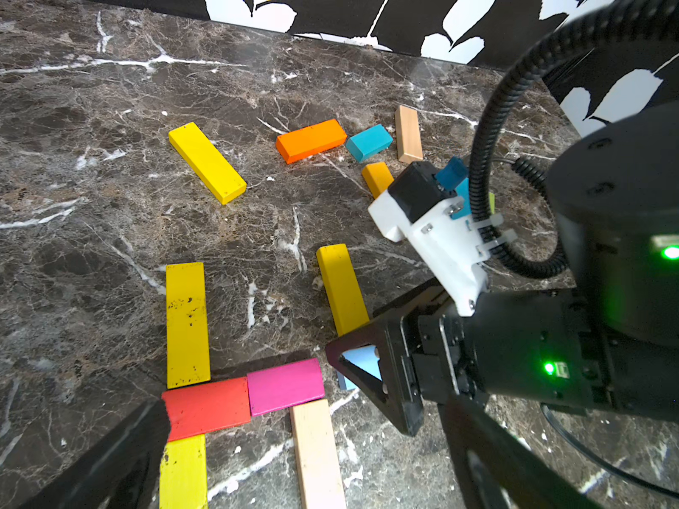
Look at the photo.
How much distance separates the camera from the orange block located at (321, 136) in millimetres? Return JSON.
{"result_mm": 350}
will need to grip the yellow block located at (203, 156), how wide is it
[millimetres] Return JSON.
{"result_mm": 32}
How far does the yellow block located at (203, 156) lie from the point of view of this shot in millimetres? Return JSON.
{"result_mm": 292}
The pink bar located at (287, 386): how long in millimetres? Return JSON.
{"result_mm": 59}
